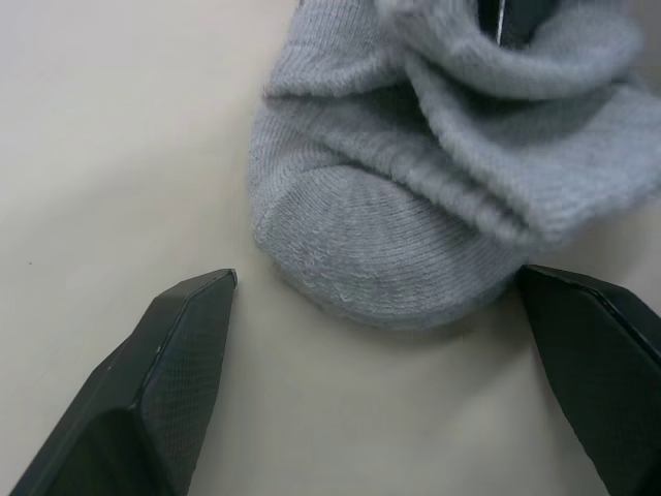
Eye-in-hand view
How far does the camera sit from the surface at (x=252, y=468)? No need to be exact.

3 in

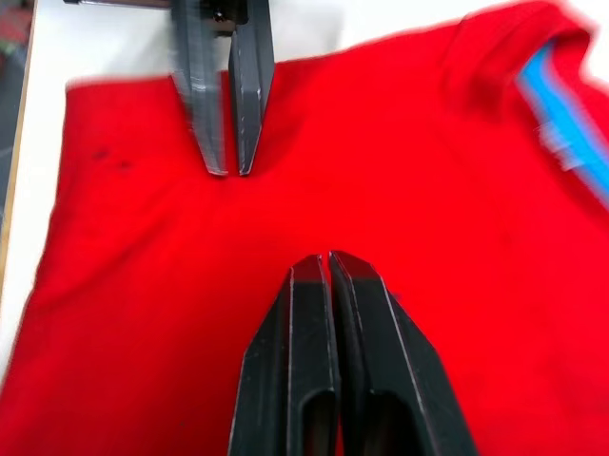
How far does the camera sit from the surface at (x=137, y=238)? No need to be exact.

5 in

